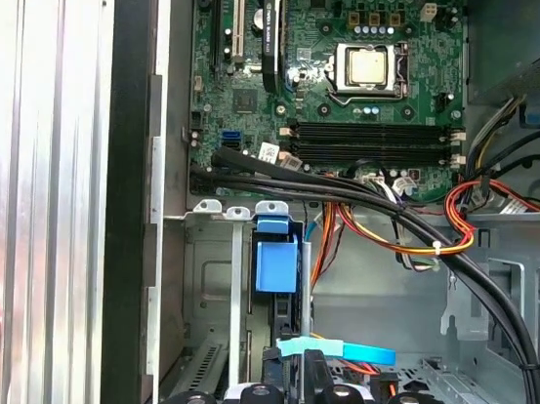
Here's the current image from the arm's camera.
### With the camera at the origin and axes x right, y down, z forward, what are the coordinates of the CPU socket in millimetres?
(82, -126, 342)

